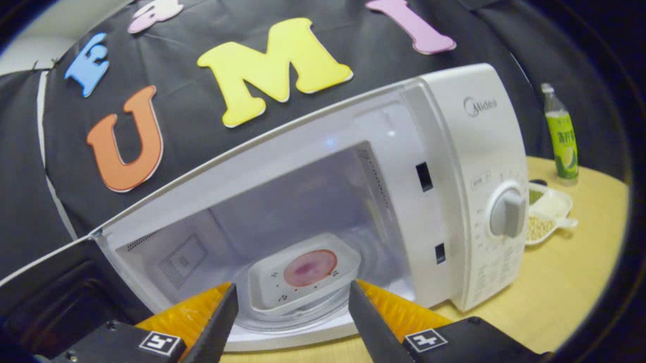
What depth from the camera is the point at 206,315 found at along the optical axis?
8.6 centimetres

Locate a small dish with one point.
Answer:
(547, 210)

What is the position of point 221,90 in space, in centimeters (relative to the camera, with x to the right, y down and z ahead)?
(-25.8, -28.6, 52.7)

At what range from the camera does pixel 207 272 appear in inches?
13.16

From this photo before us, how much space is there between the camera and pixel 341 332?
7.90 inches

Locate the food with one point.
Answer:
(305, 273)

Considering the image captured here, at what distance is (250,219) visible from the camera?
48.7 cm

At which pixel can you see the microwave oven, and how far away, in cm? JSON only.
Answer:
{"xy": [466, 150], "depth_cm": 12.7}

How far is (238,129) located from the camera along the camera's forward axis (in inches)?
21.29

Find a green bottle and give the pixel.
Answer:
(561, 143)

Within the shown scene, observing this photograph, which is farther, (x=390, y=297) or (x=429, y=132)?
(x=429, y=132)

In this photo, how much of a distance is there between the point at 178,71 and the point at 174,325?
28.36 inches

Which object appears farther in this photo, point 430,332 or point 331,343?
point 331,343

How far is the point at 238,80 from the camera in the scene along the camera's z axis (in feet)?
1.737

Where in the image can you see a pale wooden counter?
(572, 277)

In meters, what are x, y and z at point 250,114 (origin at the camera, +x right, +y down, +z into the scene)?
(-0.177, -0.198, 0.540)

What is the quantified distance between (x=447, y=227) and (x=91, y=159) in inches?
38.78

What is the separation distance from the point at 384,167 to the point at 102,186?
86.0 centimetres

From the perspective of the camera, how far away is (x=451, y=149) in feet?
0.419

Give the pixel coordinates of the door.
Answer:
(56, 284)

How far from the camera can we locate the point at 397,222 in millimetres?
172

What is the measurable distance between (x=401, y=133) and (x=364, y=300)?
12.0cm

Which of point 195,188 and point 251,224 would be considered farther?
point 251,224
